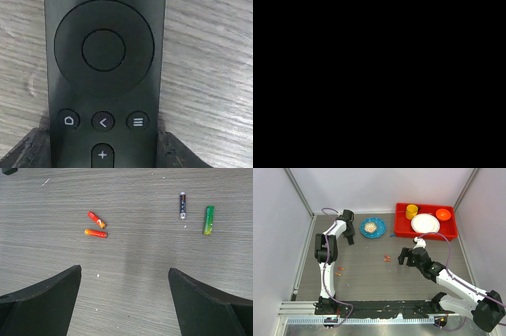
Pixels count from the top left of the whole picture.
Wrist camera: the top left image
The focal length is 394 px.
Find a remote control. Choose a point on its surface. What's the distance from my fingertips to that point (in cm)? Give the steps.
Where the fingertips would meet: pixel (103, 138), depth ≈ 14.9 cm
Remote control: pixel (104, 48), depth ≈ 12.3 cm
Forward = object depth − fingertip depth = 12.3 − 14.9 = -2.6 cm
Right of the fingertips ≈ 0.1 cm
Down from the fingertips ≈ -3.1 cm
Total distance = √(forward² + right² + down²) = √((-2.6)² + 0.1² + (-3.1)²) = 4.0 cm
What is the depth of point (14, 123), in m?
0.15
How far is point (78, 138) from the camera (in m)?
0.14
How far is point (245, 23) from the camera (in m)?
0.14
